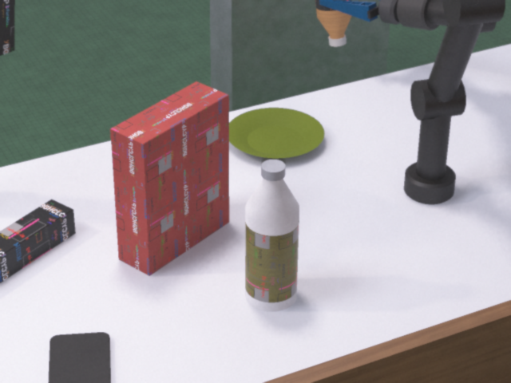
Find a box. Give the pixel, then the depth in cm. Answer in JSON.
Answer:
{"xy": [171, 176], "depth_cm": 169.0}

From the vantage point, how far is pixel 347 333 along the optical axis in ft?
5.369

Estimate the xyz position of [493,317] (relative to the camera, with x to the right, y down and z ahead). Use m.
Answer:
(0.237, 0.125, 1.279)

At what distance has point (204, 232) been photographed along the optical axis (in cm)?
179.8

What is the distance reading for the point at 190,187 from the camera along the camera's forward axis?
5.684 feet

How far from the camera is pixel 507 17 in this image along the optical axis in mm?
4487

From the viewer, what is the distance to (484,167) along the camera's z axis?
196.9 centimetres

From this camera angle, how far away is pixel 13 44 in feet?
7.102

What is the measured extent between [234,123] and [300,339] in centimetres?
51.9

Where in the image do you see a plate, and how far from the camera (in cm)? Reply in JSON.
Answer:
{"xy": [275, 132], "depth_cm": 204.3}

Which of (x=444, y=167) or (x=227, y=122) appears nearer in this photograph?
(x=227, y=122)

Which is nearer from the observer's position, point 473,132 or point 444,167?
point 444,167

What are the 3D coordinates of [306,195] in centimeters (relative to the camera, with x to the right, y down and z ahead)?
(7.6, 0.7, 190.0)

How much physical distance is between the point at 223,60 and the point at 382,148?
52.80 inches

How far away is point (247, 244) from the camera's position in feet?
5.371

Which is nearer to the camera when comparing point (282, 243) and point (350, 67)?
point (282, 243)

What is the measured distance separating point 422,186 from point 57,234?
1.737 feet

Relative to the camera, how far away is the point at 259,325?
1650mm

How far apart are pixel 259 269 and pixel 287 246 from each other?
0.049 meters
